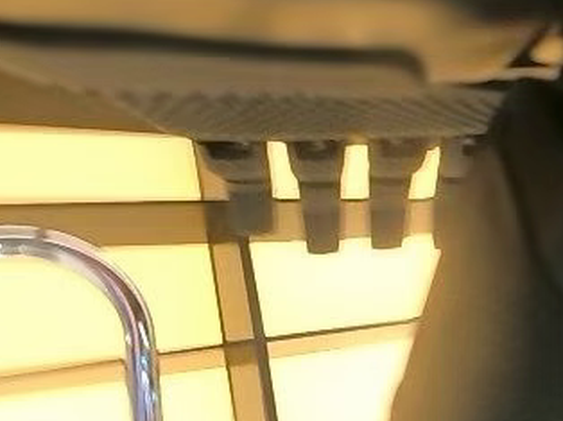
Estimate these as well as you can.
What's the spatial distance between the spot at pixel (147, 221) and the spot at pixel (133, 72)? Use cm. Leave out the unit. -> 58.0
The spot at pixel (311, 70) is how far from the camera? Use cm. Leave out the unit. -> 6.6
Tell me the distance between the camera and the spot at pixel (205, 269). Use cm. Leave out the unit. -> 63.5
I want to know how far the spot at pixel (278, 335) is from the camera. Use cm. Leave out the unit. -> 61.6
Guess how far the spot at pixel (133, 72) is from the lens. Use cm. Leave out the unit. -> 6.9
